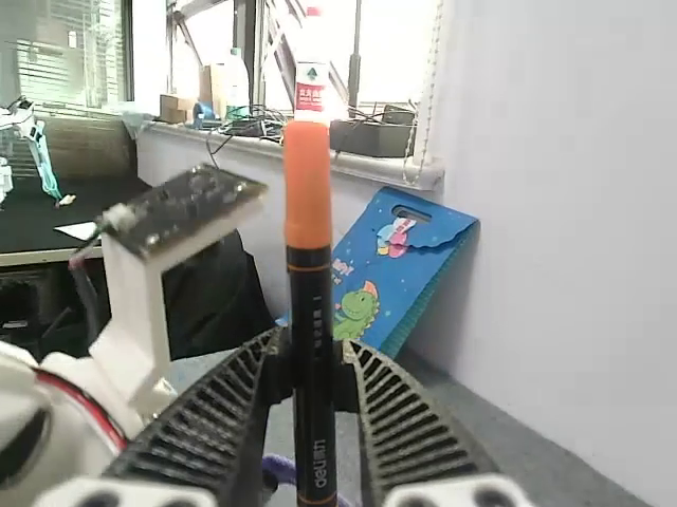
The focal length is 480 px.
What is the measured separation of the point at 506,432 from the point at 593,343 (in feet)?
0.429

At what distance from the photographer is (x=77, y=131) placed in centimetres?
194.4

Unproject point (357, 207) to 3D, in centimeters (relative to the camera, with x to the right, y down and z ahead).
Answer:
(3.9, -6.9, 78.0)

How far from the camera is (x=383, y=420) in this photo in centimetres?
9.4

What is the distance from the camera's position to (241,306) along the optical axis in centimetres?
89.5

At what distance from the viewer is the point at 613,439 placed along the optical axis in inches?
18.83

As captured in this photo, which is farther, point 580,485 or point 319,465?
point 580,485

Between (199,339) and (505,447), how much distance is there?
1.839ft

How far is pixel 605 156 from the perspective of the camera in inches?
18.21

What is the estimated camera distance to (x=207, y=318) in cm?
86.8

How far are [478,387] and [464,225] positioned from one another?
207mm

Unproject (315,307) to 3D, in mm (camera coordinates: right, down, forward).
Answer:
(-4, 14, 118)

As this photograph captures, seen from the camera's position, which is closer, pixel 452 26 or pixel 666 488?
pixel 666 488

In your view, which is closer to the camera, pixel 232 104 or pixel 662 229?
pixel 662 229

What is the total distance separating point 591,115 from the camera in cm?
47.0

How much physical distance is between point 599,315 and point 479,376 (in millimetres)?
177

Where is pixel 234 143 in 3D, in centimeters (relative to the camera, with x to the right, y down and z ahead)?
(-24.0, -25.9, 116.3)

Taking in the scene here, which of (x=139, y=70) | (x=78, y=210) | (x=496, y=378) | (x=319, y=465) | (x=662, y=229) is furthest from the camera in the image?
(x=139, y=70)

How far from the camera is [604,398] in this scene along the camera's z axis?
1.587 ft

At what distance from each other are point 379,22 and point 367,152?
28.2 centimetres

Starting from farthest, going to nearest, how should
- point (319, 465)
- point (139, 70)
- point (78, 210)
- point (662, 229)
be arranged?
1. point (139, 70)
2. point (78, 210)
3. point (662, 229)
4. point (319, 465)

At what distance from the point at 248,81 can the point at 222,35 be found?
0.841ft

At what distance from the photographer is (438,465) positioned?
3.26 inches
